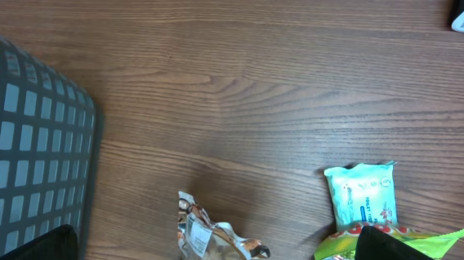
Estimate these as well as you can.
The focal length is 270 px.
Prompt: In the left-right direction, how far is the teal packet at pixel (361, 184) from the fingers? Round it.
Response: Around 18 cm to the right.

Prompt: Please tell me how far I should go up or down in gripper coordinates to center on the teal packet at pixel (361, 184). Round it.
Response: It's 11 cm down.

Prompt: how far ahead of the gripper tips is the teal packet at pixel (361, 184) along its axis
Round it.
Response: Roughly 20 cm.

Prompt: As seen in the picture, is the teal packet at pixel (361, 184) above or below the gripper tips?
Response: In the picture, the teal packet at pixel (361, 184) is above the gripper tips.

